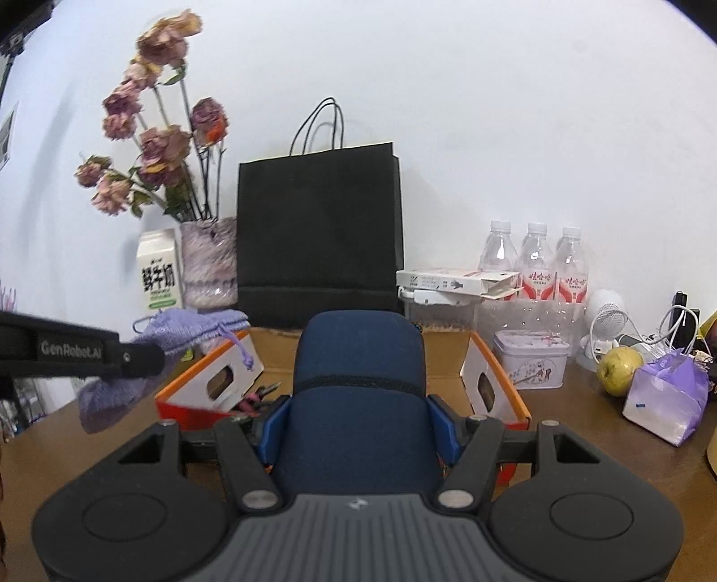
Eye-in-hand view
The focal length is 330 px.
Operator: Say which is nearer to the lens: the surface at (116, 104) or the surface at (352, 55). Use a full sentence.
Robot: Comparing the surface at (116, 104) and the surface at (352, 55), the smaller distance from the camera belongs to the surface at (116, 104).
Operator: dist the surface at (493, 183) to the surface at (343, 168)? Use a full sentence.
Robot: The Euclidean distance from the surface at (493, 183) to the surface at (343, 168) measures 0.245 metres.
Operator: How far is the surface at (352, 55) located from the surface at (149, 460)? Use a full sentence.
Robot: The estimated distance from the surface at (149, 460) to the surface at (352, 55) is 0.643 metres.
